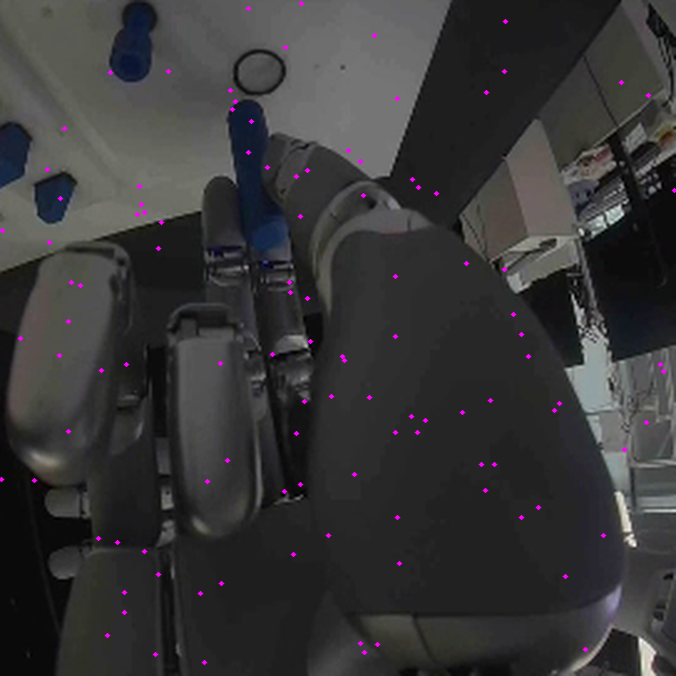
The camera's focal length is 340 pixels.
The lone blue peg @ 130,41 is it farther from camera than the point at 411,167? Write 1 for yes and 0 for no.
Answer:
0
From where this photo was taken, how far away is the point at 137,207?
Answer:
7.3in
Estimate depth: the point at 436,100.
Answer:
6.6in
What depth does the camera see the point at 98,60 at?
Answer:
3.4in
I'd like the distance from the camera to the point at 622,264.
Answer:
32.9in
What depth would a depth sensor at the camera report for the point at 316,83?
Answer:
5.4in
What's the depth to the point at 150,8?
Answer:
3.1in
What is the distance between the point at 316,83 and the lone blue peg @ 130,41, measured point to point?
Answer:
3.4in
